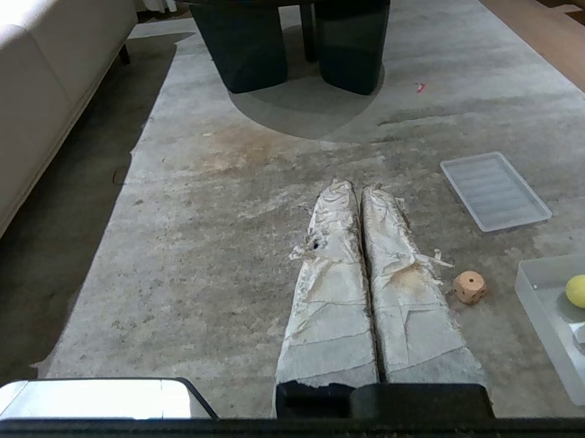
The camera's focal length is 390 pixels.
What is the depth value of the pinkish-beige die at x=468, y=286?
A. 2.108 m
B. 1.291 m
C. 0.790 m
C. 0.790 m
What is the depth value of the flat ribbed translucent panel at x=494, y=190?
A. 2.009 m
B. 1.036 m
B. 1.036 m
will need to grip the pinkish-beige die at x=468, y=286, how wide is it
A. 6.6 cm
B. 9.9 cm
A. 6.6 cm
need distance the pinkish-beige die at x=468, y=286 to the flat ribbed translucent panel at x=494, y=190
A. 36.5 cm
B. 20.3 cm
A. 36.5 cm
